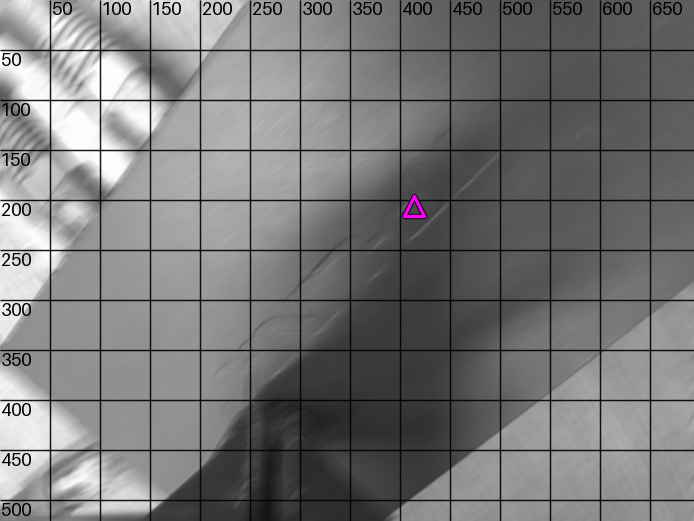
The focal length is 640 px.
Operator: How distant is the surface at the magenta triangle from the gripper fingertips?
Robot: 0.059 m.
